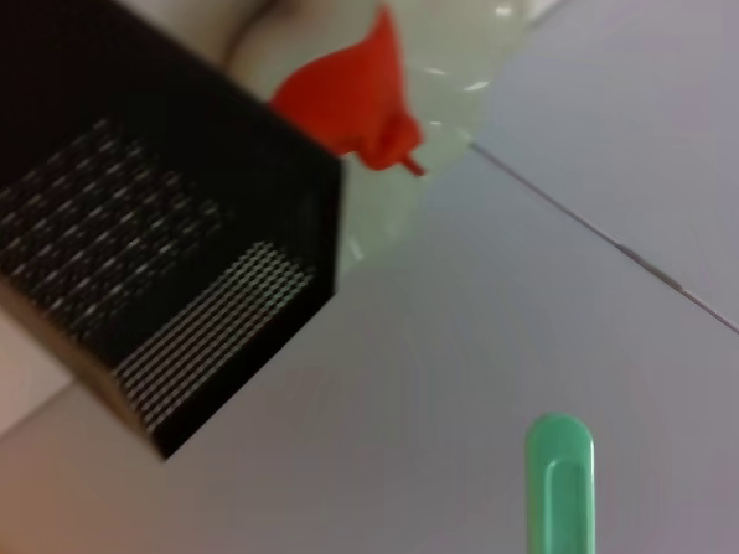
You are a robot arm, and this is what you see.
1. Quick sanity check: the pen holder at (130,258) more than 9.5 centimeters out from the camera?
yep
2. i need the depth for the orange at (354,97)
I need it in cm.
roughly 29.0 centimeters
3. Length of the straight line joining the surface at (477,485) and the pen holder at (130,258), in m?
roughly 0.283 meters
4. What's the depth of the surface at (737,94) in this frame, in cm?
roughly 60.5 centimeters
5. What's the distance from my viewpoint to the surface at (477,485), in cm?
roughly 39.5 centimeters
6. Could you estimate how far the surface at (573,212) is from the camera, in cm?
roughly 51.0 centimeters
